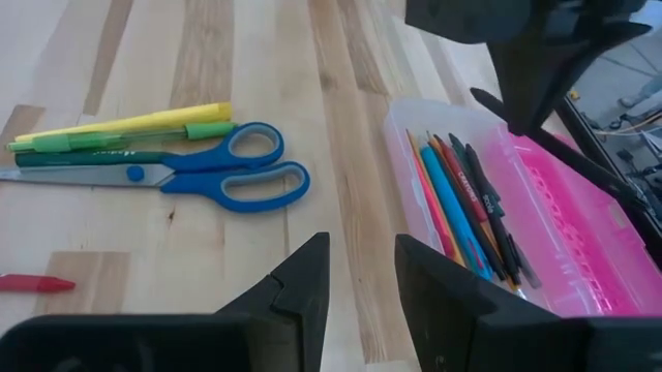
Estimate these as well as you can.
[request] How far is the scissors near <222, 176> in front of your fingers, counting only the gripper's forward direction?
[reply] 13 centimetres
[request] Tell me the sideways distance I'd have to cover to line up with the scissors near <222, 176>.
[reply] Left by 9 centimetres
